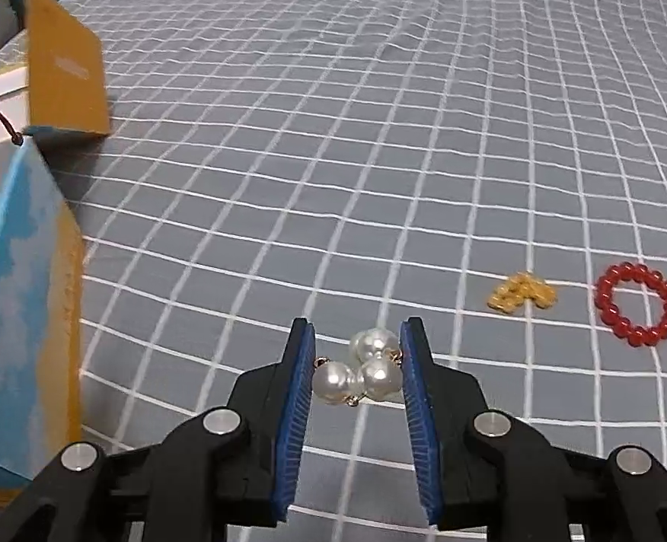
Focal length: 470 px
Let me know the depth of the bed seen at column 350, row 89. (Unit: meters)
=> 0.506 meters.
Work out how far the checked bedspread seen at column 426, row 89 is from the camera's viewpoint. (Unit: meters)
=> 0.499 meters.
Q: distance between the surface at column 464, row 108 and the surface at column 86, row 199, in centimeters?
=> 40.0 centimeters.
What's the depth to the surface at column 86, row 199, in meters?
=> 0.399 meters.
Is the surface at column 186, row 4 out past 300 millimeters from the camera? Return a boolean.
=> True
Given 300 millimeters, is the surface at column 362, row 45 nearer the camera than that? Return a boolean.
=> False
